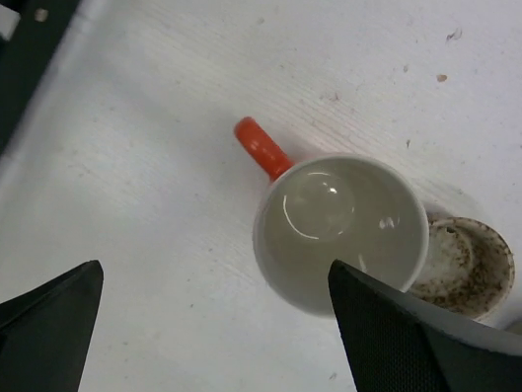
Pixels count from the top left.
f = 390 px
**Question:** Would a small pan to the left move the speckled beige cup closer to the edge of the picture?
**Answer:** yes

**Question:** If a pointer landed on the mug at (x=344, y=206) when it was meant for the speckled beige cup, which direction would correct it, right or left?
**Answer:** right

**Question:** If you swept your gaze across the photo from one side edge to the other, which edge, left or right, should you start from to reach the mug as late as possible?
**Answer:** left

